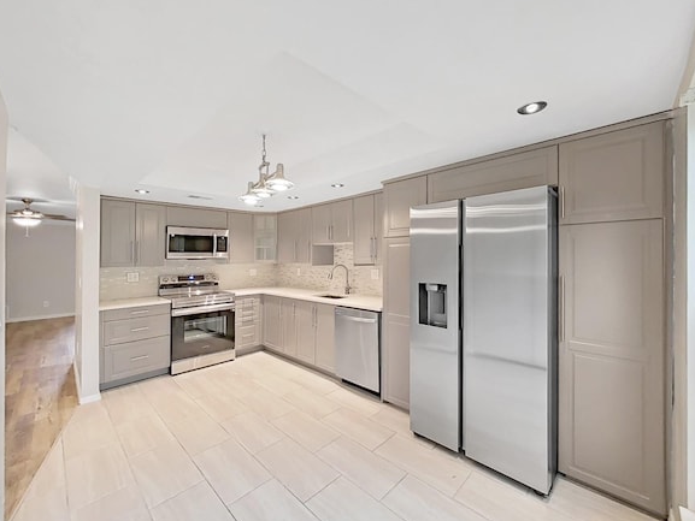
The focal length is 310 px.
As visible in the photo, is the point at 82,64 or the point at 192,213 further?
the point at 192,213

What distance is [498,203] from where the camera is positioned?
81.3 inches

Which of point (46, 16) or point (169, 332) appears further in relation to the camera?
point (169, 332)

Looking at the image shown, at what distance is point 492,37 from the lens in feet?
3.58

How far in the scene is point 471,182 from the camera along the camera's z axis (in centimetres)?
246

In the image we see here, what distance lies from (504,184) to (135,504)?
3.18 m

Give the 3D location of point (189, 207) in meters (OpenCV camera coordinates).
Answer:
(-2.22, -0.76, 4.52)

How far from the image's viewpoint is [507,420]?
2025 millimetres

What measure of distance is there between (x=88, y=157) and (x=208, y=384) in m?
2.54

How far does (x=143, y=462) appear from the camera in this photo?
232cm

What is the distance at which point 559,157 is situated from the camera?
79.4 inches

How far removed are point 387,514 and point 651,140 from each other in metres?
2.62

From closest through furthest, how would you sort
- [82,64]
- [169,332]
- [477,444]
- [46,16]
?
[46,16]
[82,64]
[477,444]
[169,332]

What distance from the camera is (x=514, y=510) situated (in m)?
1.80

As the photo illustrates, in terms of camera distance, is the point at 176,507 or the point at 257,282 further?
the point at 257,282

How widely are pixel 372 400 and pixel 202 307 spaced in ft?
8.15

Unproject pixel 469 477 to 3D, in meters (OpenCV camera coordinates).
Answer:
(0.83, 1.47, 2.09)

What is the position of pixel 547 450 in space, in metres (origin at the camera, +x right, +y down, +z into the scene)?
(1.24, 1.17, 1.87)

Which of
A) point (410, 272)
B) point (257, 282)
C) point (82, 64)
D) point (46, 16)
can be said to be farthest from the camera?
point (257, 282)

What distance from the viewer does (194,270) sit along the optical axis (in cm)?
483

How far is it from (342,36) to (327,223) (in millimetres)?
3205

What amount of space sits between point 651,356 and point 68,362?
249 inches

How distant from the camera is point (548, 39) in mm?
1091
